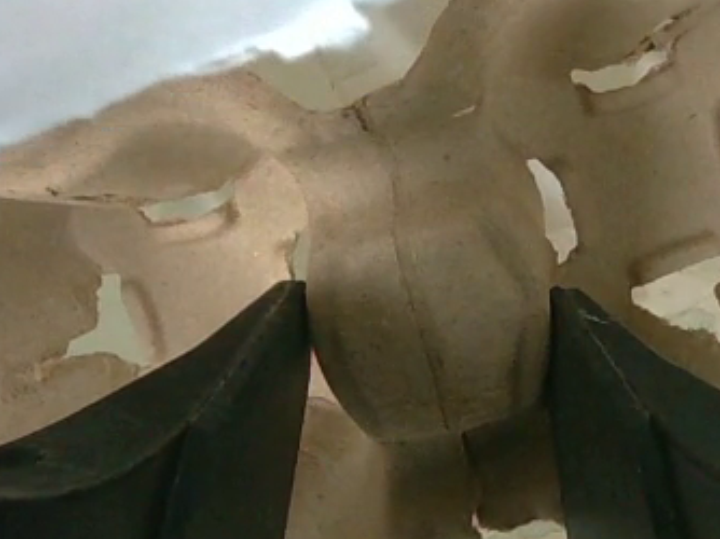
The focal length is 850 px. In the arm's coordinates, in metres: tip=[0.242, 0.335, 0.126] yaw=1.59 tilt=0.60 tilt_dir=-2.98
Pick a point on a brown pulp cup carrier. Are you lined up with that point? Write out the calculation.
Brown pulp cup carrier: at (447, 281)
Where the gripper would land if lowered vertically: (425, 300)
Offset right in the picture ≈ 0.005 m
Offset up in the picture ≈ 0.013 m
Picture right, in the arm's axes = (cos(yaw), sin(yaw)) = (cos(1.59), sin(1.59)) = (-0.019, 1.000)
Picture up, in the arm's axes = (-sin(yaw), cos(yaw)) = (-1.000, -0.019)
Move = offset right × picture right + offset up × picture up = 0.005 × (-0.019, 1.000) + 0.013 × (-1.000, -0.019) = (-0.013, 0.005) m
Goal = tip + move = (0.242, 0.335) + (-0.013, 0.005) = (0.229, 0.340) m
Distance to move = √((-0.013)² + 0.005²) = 0.014 m
Lined up (within 0.02 m)? 0.014 < 0.02, so yes
